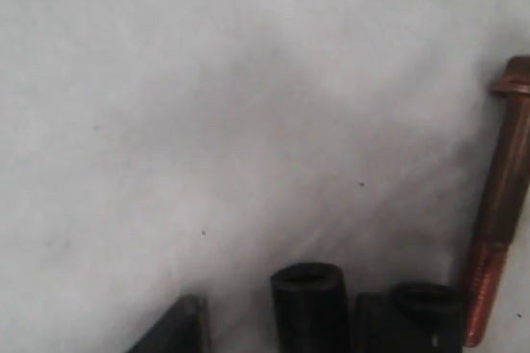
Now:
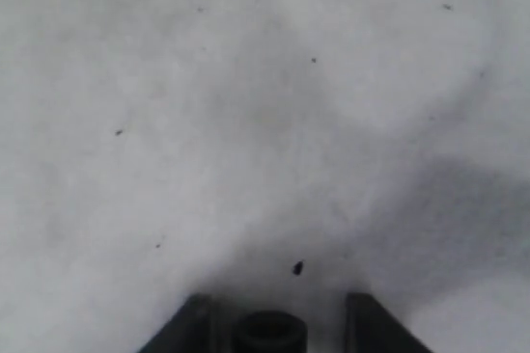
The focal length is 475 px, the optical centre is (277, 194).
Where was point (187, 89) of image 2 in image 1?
out of view
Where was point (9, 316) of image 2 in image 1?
out of view
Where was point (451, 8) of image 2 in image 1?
out of view
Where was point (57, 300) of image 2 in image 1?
out of view
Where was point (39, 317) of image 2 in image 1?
out of view
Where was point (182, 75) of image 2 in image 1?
out of view
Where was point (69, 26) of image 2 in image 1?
out of view
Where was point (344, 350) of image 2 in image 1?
on the gripper
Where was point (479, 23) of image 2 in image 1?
out of view
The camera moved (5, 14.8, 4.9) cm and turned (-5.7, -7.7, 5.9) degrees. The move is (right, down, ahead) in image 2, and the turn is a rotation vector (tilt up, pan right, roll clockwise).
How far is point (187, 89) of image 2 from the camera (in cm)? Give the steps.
Same point in image 1: out of view, so can't triangulate
Estimated depth: about 10.8 cm
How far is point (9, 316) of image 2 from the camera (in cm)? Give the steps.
Same point in image 1: out of view, so can't triangulate
Estimated depth: about 11.8 cm
